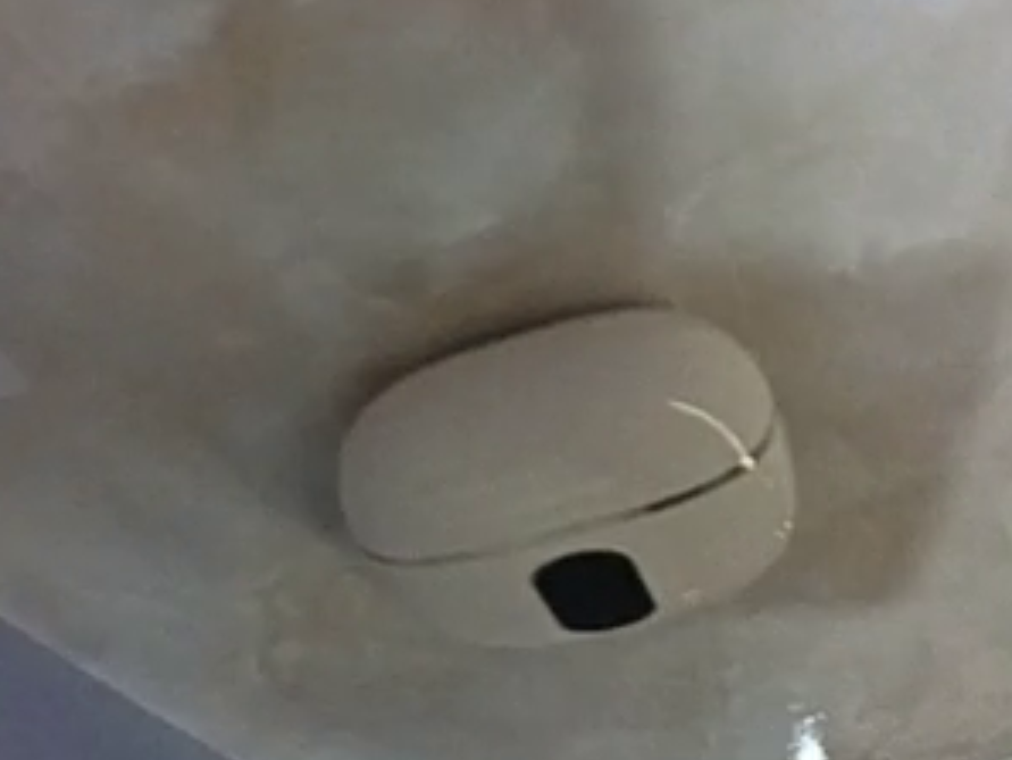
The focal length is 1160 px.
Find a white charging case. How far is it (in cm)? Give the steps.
Location: (574, 482)
Edges: (367, 552), (774, 416)
Size in pixels = √((774 − 367)² + (552 − 416)²) = 429 px
Physical size ≈ 5.0 cm
Distance from the camera = focal length × physical size ÷ size in pixels = 1160 × 5.0 ÷ 429 = 13.5 cm
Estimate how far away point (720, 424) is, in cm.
12.7
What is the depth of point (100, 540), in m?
0.17
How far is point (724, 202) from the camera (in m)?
0.13
